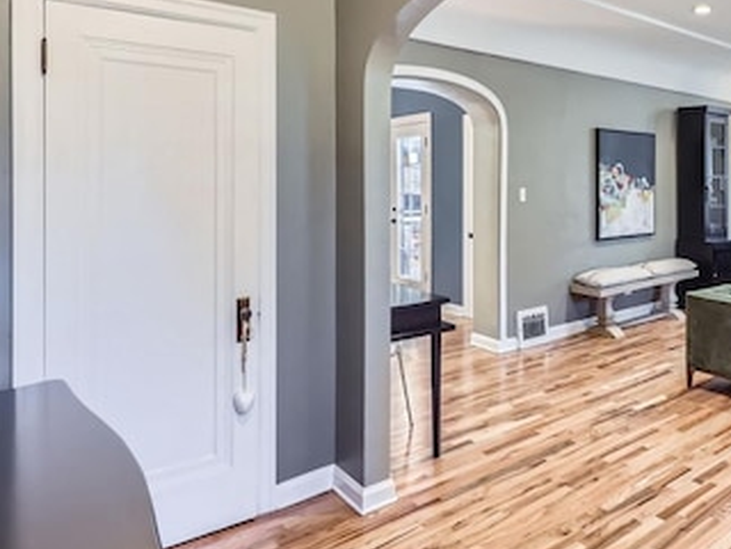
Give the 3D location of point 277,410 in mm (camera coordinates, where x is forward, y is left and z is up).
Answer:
(2850, 324, -547)

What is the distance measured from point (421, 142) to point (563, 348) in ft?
9.49

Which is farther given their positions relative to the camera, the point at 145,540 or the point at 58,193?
the point at 58,193

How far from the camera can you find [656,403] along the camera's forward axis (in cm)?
368

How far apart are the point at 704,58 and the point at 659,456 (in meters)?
4.49

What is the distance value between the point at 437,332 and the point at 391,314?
32cm

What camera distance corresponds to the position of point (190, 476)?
2713 mm

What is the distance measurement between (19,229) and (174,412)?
33.4 inches

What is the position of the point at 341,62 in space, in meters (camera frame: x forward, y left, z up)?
(2.69, 0.09, 0.93)

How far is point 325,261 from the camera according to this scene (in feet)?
9.33

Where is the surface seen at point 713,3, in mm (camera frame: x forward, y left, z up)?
(3824, -2496, 1947)

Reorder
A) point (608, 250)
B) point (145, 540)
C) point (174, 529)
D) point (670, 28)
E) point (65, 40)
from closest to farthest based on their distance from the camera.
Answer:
point (145, 540), point (65, 40), point (174, 529), point (670, 28), point (608, 250)

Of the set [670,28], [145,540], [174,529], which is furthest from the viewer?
[670,28]

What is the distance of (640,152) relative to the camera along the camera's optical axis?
19.1ft

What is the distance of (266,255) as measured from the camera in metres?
2.69

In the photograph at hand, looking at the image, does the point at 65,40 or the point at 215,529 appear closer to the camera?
the point at 65,40

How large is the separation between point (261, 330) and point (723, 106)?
21.5 feet

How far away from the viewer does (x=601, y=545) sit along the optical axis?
2343 mm

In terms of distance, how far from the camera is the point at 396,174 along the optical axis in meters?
7.36

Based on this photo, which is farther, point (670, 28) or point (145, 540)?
point (670, 28)

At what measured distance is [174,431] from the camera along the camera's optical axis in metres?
2.67

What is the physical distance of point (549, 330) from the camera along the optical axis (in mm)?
5415

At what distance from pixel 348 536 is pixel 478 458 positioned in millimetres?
836
